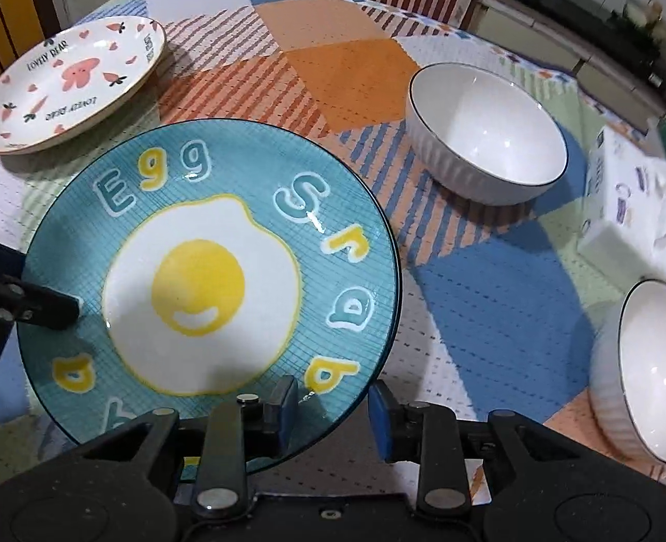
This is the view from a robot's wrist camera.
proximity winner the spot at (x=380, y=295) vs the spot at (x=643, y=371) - the spot at (x=380, y=295)
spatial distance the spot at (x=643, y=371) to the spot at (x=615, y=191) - 13.4cm
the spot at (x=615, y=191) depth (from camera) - 23.2cm
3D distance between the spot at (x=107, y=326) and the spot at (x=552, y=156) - 30.1cm
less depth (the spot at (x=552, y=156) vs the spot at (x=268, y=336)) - the spot at (x=268, y=336)
